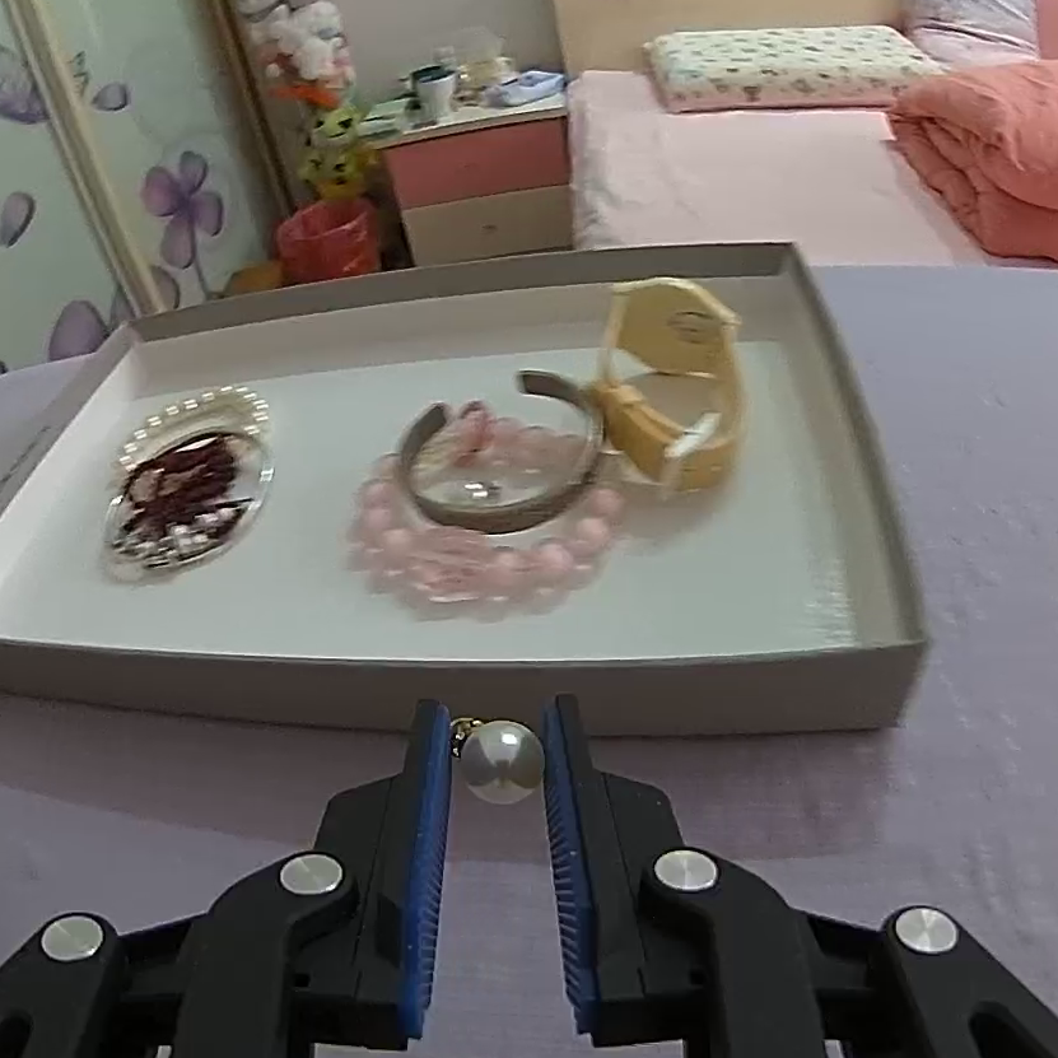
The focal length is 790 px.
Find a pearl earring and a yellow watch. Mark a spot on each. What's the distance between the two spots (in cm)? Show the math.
Pearl earring: at (502, 761), depth ≈ 12.3 cm
Yellow watch: at (671, 378), depth ≈ 29.0 cm
Offset across the image ≈ 11.4 cm
Depth offset = 29.0 - 12.3 = 16.7 cm
Total distance = √(offset across the image² + depth offset²) = √(11.4² + 16.7²) = 20.2 cm
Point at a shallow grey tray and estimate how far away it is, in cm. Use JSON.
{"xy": [271, 672], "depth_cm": 18.5}
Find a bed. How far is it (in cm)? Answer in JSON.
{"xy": [754, 196], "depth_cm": 112.7}
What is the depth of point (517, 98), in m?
1.713
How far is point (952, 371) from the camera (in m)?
0.269
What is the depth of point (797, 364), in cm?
27.9
